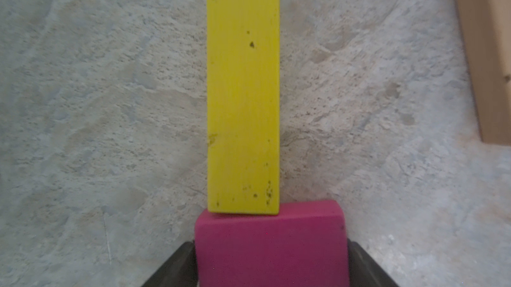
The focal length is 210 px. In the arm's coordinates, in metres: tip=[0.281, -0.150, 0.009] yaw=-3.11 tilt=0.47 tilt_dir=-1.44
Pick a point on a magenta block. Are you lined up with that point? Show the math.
Magenta block: pixel (286, 251)
Where the gripper would land: (270, 249)
Error right in the image ≈ 0.007 m
Error up in the image ≈ 0.009 m
Image right, in the arm's axes = (cos(yaw), sin(yaw)) = (cos(-3.11), sin(-3.11)) = (-1.000, -0.032)
Image up, in the arm's axes = (-sin(yaw), cos(yaw)) = (0.032, -1.000)
Move = error right · image right + error up · image up = 0.007 · (-1.000, -0.032) + 0.009 · (0.032, -1.000) = (-0.007, -0.009) m
Target = tip + move = (0.281, -0.150) + (-0.007, -0.009) = (0.274, -0.159) m
Distance to move = √((-0.007)² + (-0.009)²) = 0.011 m
Lined up (within 0.02 m)? 0.011 < 0.02, so yes
